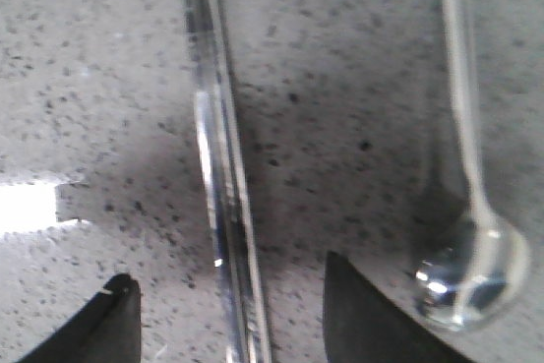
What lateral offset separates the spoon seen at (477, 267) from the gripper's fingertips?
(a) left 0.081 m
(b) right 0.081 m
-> b
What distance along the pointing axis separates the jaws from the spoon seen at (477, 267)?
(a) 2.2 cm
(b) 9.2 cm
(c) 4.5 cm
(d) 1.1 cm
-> c
